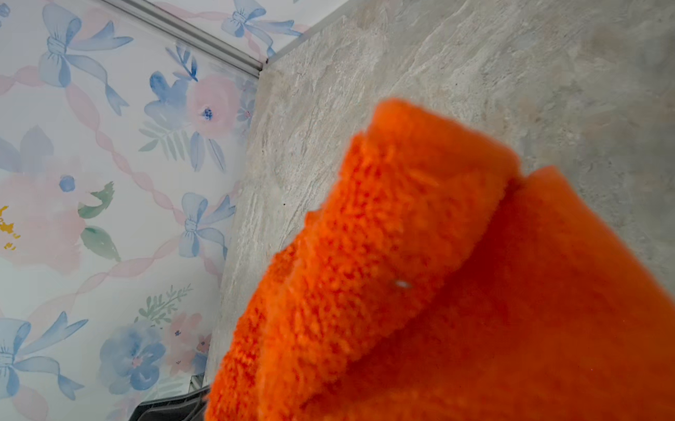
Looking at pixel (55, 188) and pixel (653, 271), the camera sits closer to pixel (653, 271).
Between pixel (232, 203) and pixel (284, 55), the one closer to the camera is pixel (284, 55).
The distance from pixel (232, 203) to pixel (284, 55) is 0.346 m.
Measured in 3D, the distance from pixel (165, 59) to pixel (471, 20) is 0.649 m.
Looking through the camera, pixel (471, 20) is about 0.403 m away.
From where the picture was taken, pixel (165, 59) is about 0.764 m away.
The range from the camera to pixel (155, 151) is 0.750 m.
